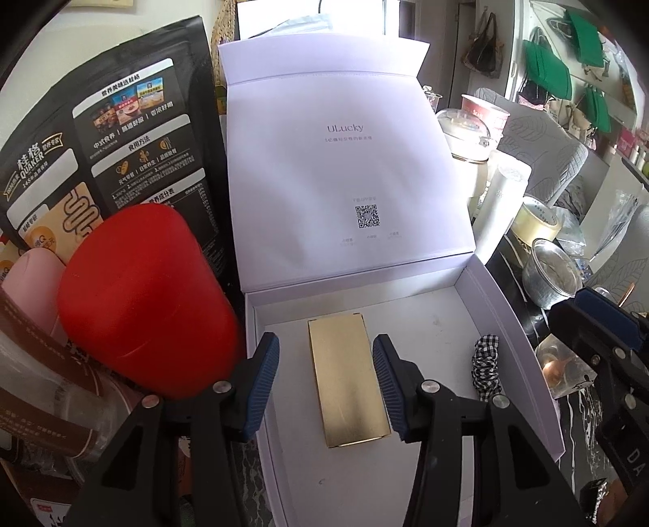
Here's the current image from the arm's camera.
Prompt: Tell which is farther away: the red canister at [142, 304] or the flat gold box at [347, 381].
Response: flat gold box

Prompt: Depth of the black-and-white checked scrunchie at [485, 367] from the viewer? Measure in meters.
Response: 0.172

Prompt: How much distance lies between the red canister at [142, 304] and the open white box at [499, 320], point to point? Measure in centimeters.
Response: 26.7

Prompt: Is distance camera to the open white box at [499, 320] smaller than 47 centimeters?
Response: yes

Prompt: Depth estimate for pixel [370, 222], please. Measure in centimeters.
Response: 20.3

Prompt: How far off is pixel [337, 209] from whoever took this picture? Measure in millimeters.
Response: 200

